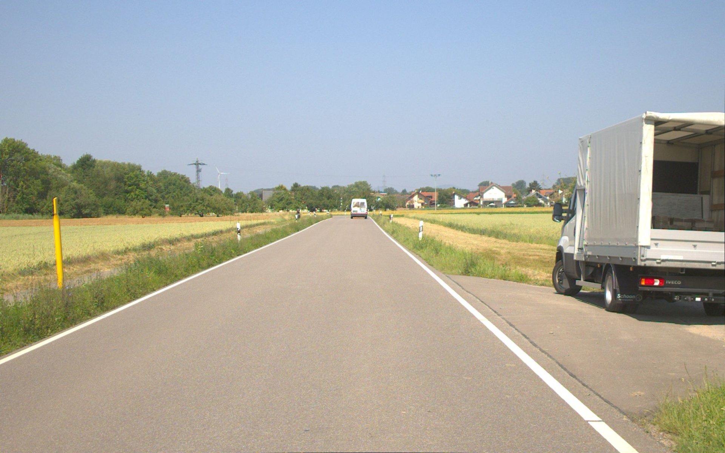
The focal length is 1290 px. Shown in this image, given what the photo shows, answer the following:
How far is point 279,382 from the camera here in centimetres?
1101

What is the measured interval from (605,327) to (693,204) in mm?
5466

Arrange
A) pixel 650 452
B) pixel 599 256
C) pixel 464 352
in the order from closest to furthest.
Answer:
pixel 650 452
pixel 464 352
pixel 599 256

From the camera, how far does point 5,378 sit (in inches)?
476

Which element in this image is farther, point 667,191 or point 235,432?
point 667,191

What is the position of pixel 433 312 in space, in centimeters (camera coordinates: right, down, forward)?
(103, 125, 1809)

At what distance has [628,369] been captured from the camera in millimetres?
12164

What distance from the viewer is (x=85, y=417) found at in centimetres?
944

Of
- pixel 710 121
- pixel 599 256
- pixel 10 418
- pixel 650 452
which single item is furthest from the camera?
pixel 599 256

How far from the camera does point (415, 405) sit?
9743mm

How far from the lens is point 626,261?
751 inches

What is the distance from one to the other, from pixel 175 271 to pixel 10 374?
15.1 meters

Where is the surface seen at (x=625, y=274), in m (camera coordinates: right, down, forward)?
(3.96, 0.78, 19.28)

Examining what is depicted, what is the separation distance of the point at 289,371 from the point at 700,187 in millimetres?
12373

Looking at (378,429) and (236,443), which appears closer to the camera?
(236,443)

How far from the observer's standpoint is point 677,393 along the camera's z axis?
1034cm

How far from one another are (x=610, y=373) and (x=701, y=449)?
358 cm

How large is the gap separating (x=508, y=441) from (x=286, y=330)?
7368 millimetres

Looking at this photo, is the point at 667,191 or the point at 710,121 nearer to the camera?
the point at 710,121

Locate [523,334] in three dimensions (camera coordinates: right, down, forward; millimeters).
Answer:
(1917, 1316, 15217)

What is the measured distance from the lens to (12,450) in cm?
835

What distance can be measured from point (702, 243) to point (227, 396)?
30.9 feet

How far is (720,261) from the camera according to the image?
1771cm
